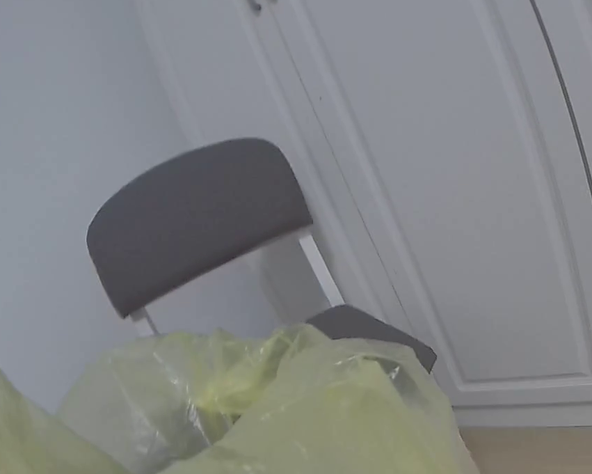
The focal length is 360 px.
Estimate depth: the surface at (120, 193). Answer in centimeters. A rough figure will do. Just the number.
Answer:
67
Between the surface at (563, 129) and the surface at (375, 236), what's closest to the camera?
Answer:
surface at (563, 129)
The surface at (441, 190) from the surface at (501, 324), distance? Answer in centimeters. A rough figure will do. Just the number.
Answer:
27
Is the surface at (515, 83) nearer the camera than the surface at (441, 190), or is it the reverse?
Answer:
surface at (515, 83)
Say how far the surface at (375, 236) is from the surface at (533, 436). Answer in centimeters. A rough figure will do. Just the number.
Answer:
55
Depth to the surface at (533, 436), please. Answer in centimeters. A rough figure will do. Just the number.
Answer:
57
